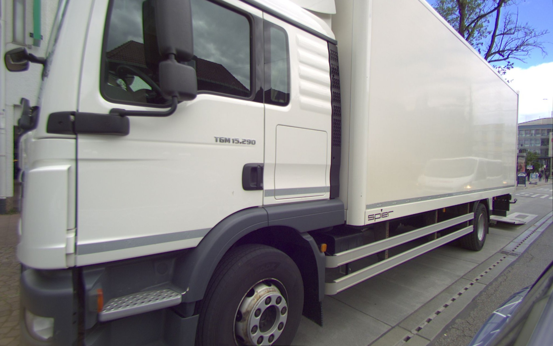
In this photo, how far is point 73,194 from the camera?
1.37 meters

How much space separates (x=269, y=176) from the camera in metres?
2.12

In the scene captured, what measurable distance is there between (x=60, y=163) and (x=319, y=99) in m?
1.87

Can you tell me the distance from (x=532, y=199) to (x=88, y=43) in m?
20.0

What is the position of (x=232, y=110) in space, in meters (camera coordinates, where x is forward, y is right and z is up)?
(1.77, -0.25, 0.35)

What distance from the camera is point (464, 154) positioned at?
448 cm

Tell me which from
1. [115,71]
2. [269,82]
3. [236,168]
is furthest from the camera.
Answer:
[269,82]

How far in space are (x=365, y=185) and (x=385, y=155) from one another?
0.46m

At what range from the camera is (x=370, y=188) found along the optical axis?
2721 millimetres

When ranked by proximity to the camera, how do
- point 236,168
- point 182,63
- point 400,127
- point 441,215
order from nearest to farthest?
point 182,63 → point 236,168 → point 400,127 → point 441,215

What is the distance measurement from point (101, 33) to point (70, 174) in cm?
69

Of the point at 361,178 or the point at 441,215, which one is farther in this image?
the point at 441,215

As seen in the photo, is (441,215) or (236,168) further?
(441,215)

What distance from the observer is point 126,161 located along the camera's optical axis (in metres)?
1.49

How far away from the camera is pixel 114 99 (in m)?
1.38

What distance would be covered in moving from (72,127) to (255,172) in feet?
3.47

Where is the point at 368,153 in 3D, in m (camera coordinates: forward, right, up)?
(2.73, 0.91, 0.15)

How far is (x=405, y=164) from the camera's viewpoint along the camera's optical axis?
3192 mm

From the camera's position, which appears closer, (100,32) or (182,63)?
(100,32)

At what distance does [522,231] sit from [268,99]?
826 cm

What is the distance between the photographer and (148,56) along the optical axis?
1.49 meters

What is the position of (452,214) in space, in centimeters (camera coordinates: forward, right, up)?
(549, 346, -83)

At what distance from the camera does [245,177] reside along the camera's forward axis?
6.36ft
